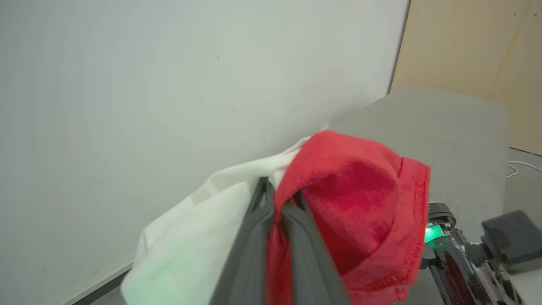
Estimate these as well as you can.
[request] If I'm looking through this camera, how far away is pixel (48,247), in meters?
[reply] 0.490m
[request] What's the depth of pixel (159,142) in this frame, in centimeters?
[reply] 59.5cm
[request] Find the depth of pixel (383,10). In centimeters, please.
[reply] 108.3cm
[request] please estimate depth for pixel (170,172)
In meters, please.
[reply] 0.643m
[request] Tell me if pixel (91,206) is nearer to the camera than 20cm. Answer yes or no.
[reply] no
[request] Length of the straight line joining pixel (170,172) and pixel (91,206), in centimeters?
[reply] 21.1cm
